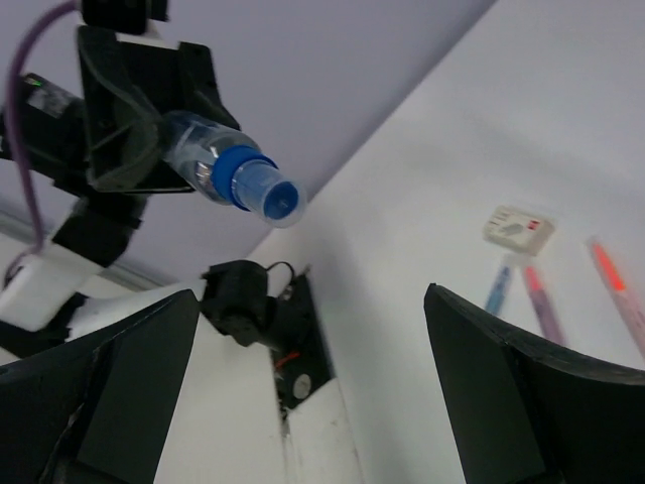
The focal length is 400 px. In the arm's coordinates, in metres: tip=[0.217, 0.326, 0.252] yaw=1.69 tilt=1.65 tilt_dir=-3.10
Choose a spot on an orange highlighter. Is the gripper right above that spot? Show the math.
Orange highlighter: at (623, 297)
Where the gripper would land: (553, 452)
Offset right in the picture ≈ 0.086 m
Offset up in the picture ≈ 0.076 m
Picture right, in the arm's axes = (cos(yaw), sin(yaw)) = (cos(1.69), sin(1.69)) = (-0.119, 0.993)
Picture up, in the arm's axes = (-sin(yaw), cos(yaw)) = (-0.993, -0.119)
Move = offset right × picture right + offset up × picture up = 0.086 × (-0.119, 0.993) + 0.076 × (-0.993, -0.119) = (-0.086, 0.076) m
Goal = tip + move = (0.217, 0.326) + (-0.086, 0.076) = (0.131, 0.402) m
Length of the move = √((-0.086)² + 0.076²) = 0.115 m
Lined up (within 0.02 m)? 0.115 ≥ 0.02, so no
